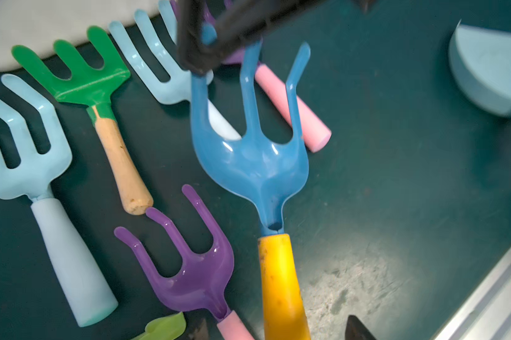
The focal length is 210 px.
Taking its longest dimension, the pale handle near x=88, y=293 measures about 10.6 centimeters.
